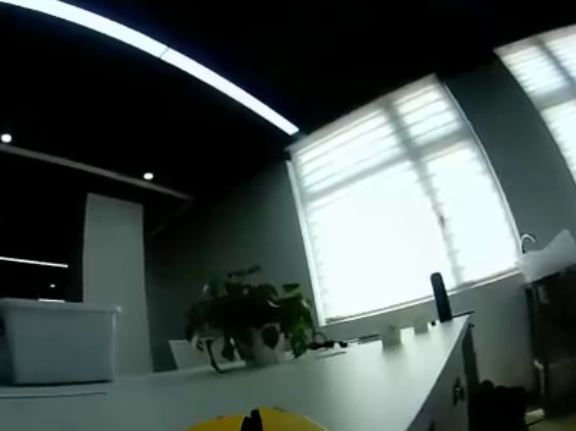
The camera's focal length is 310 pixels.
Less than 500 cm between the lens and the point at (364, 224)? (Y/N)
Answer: Y.
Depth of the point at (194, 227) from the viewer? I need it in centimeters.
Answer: 344
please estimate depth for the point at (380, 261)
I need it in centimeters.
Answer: 220
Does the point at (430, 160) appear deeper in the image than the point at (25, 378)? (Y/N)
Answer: Y.
